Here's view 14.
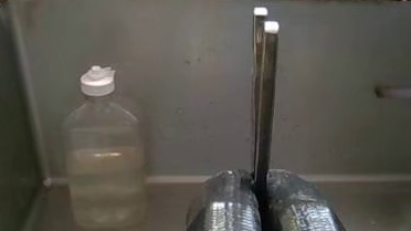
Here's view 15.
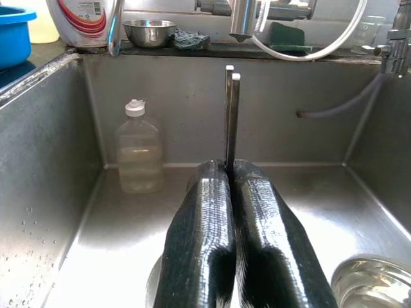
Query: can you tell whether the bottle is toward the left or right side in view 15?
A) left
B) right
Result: A
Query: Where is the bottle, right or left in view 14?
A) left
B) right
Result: A
